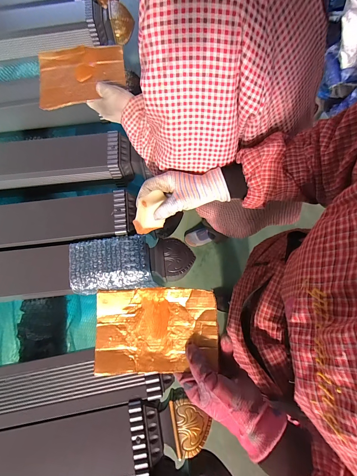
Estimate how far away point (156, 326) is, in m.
0.321
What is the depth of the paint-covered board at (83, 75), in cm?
50.0
